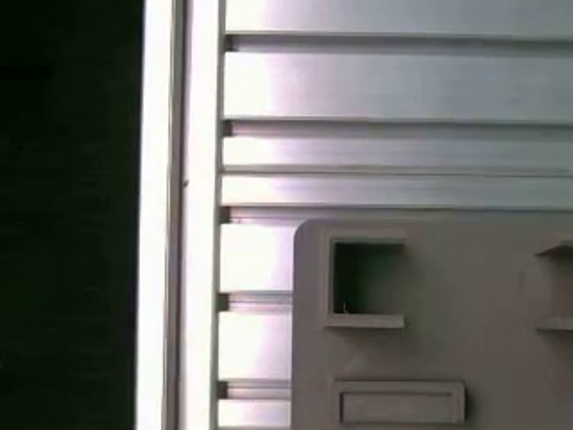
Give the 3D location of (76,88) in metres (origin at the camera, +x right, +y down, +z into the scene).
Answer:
(-0.347, -0.207, 1.255)

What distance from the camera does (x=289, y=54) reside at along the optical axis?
341 mm

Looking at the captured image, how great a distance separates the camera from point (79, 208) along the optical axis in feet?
4.032

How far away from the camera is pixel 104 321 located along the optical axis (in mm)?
1200

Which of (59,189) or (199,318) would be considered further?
(59,189)

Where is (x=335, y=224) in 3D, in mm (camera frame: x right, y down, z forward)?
(23, 5, 323)

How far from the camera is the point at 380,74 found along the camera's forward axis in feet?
1.100

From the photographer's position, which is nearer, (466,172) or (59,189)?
(466,172)

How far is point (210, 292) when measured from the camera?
0.328 m

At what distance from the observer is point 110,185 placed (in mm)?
1228

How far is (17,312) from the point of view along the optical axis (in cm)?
121.6

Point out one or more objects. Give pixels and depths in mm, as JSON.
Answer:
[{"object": "grey fixture", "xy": [513, 391], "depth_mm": 301}]

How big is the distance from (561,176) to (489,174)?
0.033 meters

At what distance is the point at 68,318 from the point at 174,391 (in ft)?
3.065

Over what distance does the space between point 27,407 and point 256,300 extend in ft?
3.265

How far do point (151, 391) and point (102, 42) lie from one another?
3.387ft

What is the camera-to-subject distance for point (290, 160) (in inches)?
13.19

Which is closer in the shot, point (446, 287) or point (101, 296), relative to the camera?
point (446, 287)
